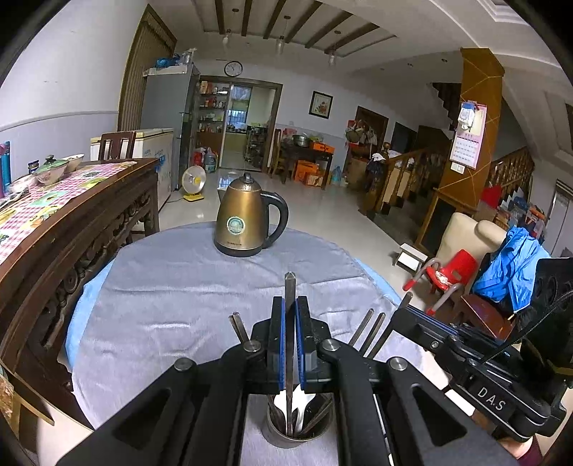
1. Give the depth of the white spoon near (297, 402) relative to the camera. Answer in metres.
0.223
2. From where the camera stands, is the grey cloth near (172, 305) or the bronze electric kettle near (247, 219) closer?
grey cloth
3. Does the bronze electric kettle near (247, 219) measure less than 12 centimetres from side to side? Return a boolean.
False
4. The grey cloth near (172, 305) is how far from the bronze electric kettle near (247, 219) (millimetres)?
306
